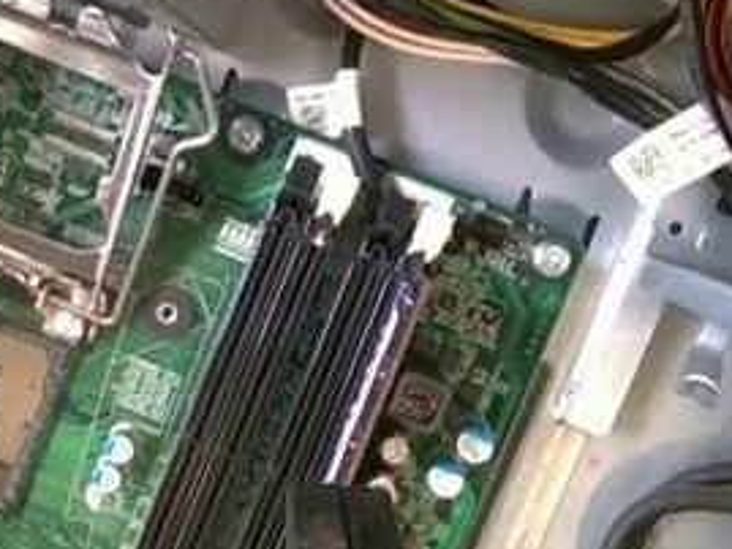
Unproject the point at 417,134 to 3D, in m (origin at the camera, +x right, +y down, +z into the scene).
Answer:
(0.011, -0.032, 0.246)

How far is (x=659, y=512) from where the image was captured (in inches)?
10.08

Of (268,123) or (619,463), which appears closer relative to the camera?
(268,123)

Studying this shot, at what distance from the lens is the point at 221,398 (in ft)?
0.78

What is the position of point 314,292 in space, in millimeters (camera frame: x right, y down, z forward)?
(-12, 4, 236)

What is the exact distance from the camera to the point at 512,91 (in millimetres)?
246

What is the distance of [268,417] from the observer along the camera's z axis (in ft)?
0.79

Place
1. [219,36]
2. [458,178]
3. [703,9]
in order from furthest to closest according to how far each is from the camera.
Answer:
[458,178] → [219,36] → [703,9]

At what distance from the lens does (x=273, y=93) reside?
24.4 cm

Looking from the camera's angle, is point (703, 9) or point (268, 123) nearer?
point (703, 9)

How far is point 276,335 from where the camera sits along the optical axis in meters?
0.24

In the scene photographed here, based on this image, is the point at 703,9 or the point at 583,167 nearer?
the point at 703,9

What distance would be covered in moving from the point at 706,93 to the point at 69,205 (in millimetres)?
134

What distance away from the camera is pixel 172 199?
0.23 m

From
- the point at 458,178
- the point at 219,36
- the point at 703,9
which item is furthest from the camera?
the point at 458,178

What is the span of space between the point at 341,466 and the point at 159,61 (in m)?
0.09

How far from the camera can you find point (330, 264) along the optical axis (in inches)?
9.33

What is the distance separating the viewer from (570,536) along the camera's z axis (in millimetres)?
264

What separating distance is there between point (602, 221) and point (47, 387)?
0.429 feet

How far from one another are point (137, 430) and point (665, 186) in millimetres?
125

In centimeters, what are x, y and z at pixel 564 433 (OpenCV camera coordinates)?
(4.5, 3.6, 25.9)

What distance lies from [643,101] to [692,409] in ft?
0.24

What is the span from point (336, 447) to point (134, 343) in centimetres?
5.1
